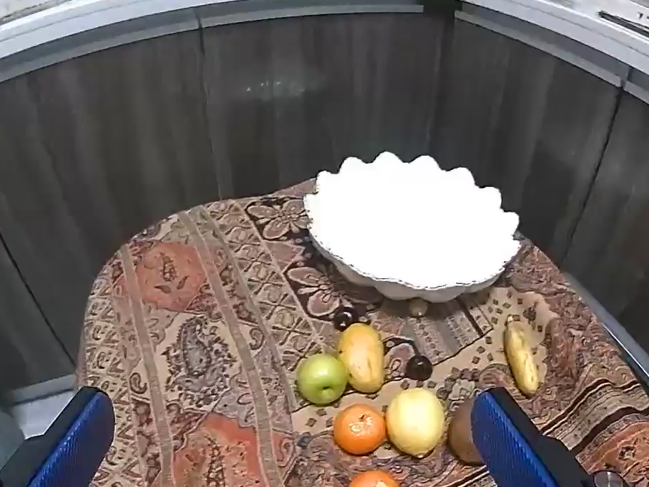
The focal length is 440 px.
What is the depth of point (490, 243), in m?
0.541
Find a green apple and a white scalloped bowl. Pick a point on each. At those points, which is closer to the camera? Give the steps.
Green apple: pixel (323, 378), depth ≈ 39.7 cm
White scalloped bowl: pixel (409, 231), depth ≈ 60.0 cm
Comparison: 39.7 < 60.0
Closer to the camera: green apple
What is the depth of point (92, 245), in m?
0.713
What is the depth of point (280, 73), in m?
0.649
